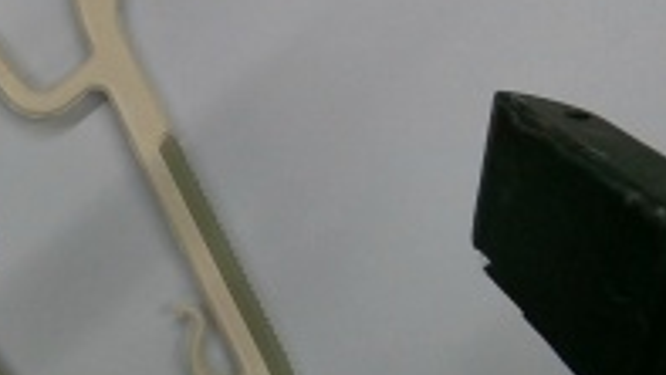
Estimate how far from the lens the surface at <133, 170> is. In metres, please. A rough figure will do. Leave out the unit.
0.20
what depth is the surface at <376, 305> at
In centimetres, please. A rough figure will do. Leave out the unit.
21
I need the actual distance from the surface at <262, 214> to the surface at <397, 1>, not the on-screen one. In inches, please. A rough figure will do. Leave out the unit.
3
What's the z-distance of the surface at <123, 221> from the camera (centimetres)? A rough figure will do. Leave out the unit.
20
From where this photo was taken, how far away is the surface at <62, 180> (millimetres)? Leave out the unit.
193
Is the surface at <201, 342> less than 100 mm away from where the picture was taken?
no
